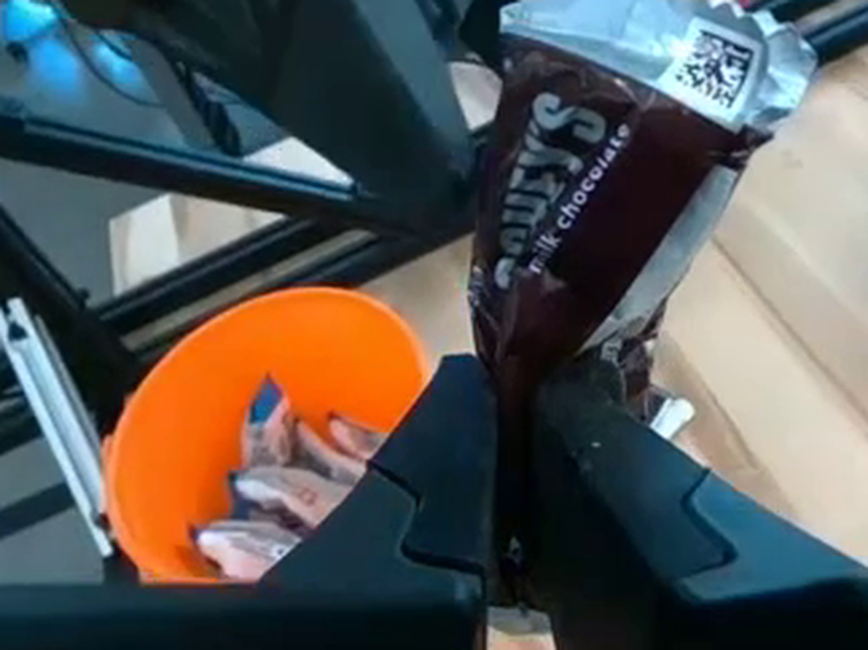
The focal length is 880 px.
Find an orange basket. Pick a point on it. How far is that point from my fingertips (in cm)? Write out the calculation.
Where the fingertips would meet: at (534, 412), depth ≈ 10.9 cm
Orange basket: at (313, 337), depth ≈ 43.5 cm
Ahead = object depth - fingertip depth = 43.5 - 10.9 = 32.6 cm
Right of the fingertips ≈ -7.8 cm
Down from the fingertips ≈ 1.8 cm
Straight-line distance = √(ahead² + right² + down²) = √(32.6² + (-7.8)² + 1.8²) = 33.6 cm
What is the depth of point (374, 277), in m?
0.579
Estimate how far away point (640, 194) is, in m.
0.094
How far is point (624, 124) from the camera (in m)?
0.092
